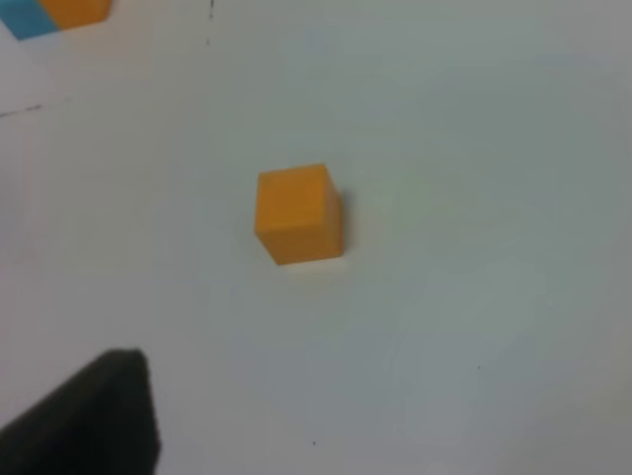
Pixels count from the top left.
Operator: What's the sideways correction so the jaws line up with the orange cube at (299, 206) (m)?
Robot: 0.037 m left
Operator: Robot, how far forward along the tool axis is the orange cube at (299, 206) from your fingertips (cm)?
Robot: 22.0 cm
